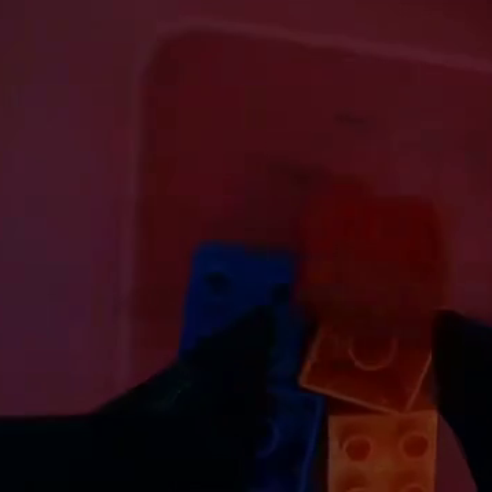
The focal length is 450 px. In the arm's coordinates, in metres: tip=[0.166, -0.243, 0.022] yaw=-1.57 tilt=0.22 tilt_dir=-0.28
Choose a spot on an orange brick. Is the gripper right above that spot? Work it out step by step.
Orange brick: at (382, 444)
Going straight down, the gripper lands at: (355, 318)
Error right in the picture ~ 0.009 m
Error up in the picture ~ -0.039 m
Picture right, in the arm's axes = (cos(yaw), sin(yaw)) = (cos(-1.57), sin(-1.57)) = (0.001, -1.000)
Picture up, in the arm's axes = (-sin(yaw), cos(yaw)) = (1.000, 0.001)
Move = error right * picture right + error up * picture up = 0.009 * (0.001, -1.000) + (-0.039) * (1.000, 0.001) = (-0.039, -0.009) m
Goal = tip + move = (0.166, -0.243) + (-0.039, -0.009) = (0.127, -0.252) m
Length of the move = sqrt((-0.039)**2 + (-0.009)**2) = 0.040 m
Lined up (within 0.02 m)? 0.040 >= 0.02, so no
